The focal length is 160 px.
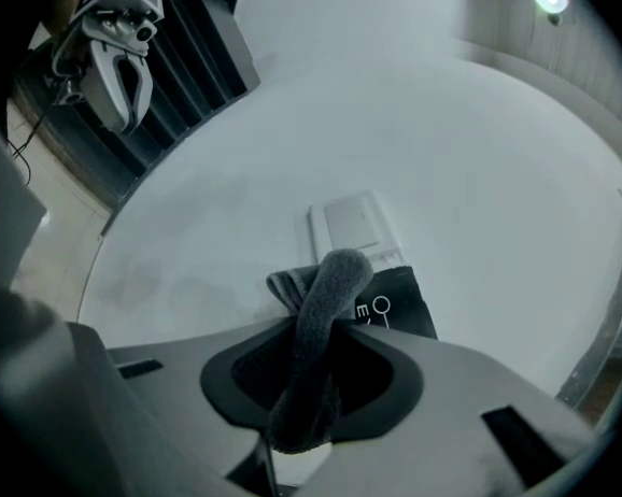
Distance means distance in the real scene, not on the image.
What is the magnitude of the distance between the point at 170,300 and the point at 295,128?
17.26 inches

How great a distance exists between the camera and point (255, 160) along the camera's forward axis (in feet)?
1.02

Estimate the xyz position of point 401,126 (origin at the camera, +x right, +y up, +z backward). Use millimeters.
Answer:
(173, 229, -232)

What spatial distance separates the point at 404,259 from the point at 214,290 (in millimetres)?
225

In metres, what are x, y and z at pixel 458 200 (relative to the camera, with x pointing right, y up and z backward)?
(0.178, 0.054, -0.147)

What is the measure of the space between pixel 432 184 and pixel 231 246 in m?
0.28

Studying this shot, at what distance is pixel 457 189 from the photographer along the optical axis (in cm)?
15.3

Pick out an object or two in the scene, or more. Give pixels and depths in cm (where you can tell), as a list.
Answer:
- dark grey cloth (316, 331)
- black switch (399, 301): 12.3 cm
- white switch (355, 221): 17.0 cm

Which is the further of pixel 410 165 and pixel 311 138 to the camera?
pixel 311 138

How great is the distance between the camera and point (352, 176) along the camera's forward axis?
0.21 metres

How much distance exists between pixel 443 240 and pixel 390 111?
32.3 centimetres

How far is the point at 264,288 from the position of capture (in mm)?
176

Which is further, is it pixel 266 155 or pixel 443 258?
pixel 266 155

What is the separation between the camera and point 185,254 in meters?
0.25

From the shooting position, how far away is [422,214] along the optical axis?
0.16m

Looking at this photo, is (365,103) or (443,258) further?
(365,103)

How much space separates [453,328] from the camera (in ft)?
0.34

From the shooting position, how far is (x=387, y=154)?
0.690ft
